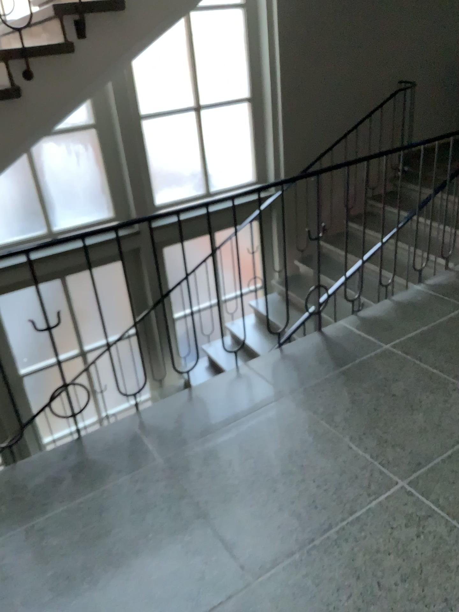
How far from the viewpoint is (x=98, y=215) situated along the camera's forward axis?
4867 mm

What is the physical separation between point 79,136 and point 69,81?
212 centimetres

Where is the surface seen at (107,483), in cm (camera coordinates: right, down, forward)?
(-48, 74, 206)

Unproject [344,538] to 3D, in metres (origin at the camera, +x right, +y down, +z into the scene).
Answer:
(0.39, 0.80, 1.73)

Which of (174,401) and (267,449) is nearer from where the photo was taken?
(267,449)

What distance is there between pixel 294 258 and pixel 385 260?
2.53ft

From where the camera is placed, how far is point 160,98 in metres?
4.73

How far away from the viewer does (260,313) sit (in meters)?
2.74

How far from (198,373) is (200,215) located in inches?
32.7

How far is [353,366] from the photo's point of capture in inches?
103

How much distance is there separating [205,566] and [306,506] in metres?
0.41

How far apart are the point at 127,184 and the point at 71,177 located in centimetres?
49

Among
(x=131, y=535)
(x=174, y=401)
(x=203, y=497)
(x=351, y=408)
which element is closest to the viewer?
(x=131, y=535)

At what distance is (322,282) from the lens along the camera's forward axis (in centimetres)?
288

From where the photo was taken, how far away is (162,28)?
9.05 feet

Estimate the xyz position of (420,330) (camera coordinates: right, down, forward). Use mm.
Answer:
(1072, 170, 2869)

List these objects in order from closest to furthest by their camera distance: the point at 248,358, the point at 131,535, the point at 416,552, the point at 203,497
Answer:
the point at 416,552 < the point at 131,535 < the point at 203,497 < the point at 248,358

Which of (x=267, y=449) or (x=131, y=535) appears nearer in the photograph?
(x=131, y=535)

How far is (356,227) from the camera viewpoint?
288 centimetres

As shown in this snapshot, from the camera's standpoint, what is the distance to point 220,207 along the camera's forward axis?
7.73 ft

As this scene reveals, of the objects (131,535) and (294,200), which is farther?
(294,200)

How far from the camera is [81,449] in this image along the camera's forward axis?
2.26 meters

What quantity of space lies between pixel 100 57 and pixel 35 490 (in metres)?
2.03
